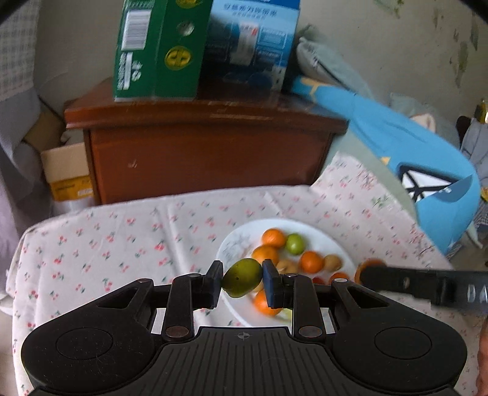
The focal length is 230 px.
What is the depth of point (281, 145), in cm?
39.9
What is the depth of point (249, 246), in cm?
31.7
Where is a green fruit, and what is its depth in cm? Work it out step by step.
Pixel: (243, 277)
Opposite edges: (226, 292), (259, 263)
Span in the image = sqrt((259 - 226)**2 + (292 - 263)**2) = 44 px
Physical span ~ 2.8 cm
Depth = focal length * physical span / span in the image = 230 * 2.8 / 44 = 14.6 cm
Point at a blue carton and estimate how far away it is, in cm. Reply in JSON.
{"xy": [249, 39], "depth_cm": 43.3}
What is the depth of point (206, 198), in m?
0.389
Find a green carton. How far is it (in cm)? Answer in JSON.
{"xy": [161, 35], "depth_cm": 20.2}
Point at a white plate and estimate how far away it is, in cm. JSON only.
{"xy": [239, 244], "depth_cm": 31.4}
